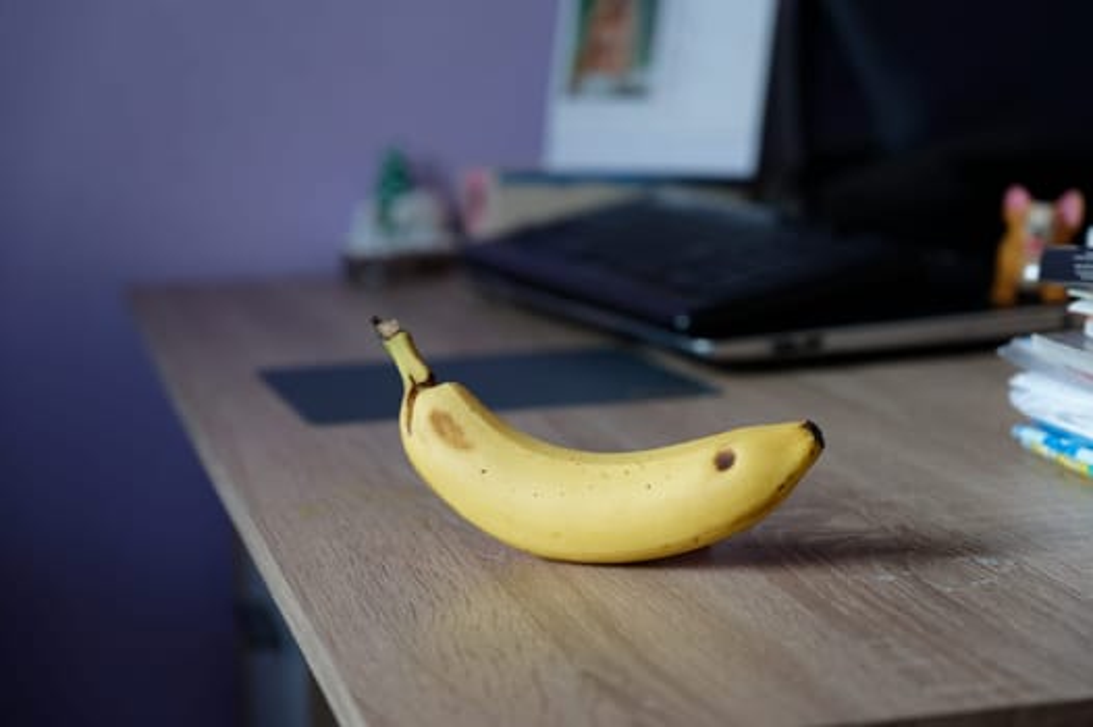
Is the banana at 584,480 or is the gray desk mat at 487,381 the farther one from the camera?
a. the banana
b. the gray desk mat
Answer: b.
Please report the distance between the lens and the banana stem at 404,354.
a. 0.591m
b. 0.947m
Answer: b.
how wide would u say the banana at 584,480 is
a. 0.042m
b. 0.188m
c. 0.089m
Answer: a.
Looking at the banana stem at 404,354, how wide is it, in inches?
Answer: 0.4in
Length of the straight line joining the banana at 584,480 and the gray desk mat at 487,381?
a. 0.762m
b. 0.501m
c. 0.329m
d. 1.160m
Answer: c.
